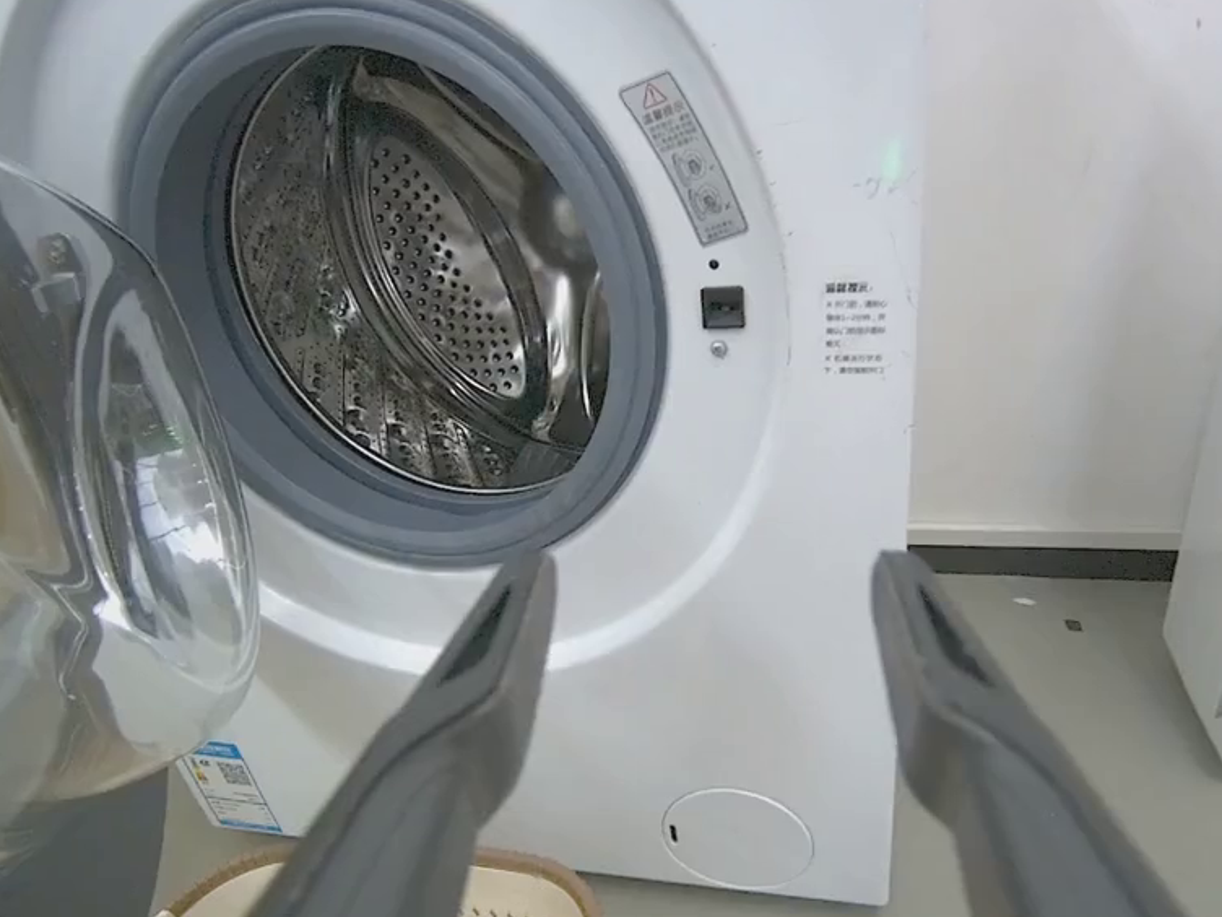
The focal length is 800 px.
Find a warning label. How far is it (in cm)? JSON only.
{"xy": [655, 99], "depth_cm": 37.3}
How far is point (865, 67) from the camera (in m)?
0.335
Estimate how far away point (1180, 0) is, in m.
0.703
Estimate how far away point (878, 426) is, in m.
0.411
